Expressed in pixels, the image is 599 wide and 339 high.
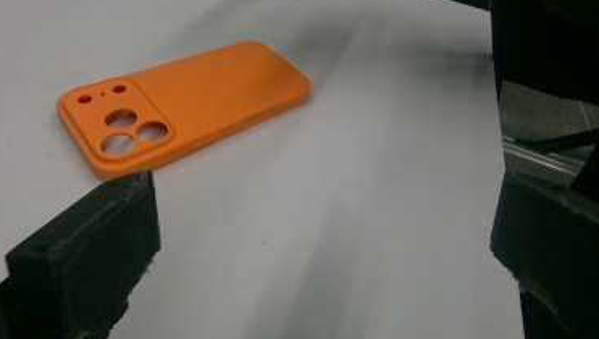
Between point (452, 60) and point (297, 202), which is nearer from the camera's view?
point (297, 202)

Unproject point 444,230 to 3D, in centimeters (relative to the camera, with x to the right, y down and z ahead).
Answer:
(8.4, 3.5, 20.5)

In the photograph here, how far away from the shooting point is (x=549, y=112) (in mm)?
1540

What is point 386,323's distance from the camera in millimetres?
163

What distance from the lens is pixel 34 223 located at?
16.3 centimetres

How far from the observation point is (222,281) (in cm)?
16.2

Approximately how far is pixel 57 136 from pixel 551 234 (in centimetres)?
23.0

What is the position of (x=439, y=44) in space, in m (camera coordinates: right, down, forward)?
(0.142, -0.127, 0.354)

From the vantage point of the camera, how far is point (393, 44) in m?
0.34

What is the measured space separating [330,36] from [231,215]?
0.21m

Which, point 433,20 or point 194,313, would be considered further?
point 433,20

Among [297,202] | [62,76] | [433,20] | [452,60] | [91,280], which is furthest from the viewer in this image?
[433,20]

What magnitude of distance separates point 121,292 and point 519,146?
1544 mm

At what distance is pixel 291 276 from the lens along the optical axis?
17.0 centimetres

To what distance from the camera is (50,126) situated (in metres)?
0.20

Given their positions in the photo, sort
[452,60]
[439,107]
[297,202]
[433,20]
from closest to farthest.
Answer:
[297,202]
[439,107]
[452,60]
[433,20]

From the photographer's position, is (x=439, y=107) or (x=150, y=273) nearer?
(x=150, y=273)

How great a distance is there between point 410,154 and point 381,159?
0.078 ft

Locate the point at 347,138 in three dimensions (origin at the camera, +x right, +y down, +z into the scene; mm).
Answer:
(33, -22, 240)

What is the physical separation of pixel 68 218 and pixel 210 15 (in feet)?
0.96

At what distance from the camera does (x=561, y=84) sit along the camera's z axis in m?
1.28

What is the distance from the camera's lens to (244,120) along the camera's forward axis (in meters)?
0.22

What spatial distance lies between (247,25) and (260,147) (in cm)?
15.1
